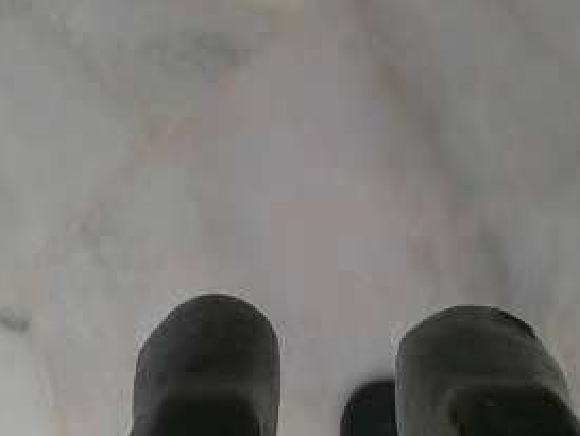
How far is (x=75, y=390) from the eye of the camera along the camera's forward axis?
62.2 cm

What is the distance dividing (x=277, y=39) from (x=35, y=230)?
0.739 ft

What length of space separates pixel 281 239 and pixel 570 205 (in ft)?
0.689

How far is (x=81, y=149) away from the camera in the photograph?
639 millimetres

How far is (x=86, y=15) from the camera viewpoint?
2.130 feet

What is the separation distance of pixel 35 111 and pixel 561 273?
40.1cm

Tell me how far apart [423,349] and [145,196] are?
1.809 ft

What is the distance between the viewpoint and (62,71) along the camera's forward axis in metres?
0.645

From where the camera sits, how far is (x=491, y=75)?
642mm

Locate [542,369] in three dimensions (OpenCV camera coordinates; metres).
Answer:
(0.026, 0.016, 0.088)

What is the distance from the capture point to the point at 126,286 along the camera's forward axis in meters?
0.628

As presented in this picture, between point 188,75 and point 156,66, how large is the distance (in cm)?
2.4

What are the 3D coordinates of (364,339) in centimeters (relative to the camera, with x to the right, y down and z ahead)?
(5.3, 8.8, 62.3)

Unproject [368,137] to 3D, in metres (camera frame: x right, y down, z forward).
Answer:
(0.057, -0.057, 0.637)

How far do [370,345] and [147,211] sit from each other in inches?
7.44

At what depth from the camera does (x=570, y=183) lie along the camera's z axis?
63.3 centimetres

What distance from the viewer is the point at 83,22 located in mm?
649

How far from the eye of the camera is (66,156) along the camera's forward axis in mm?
639
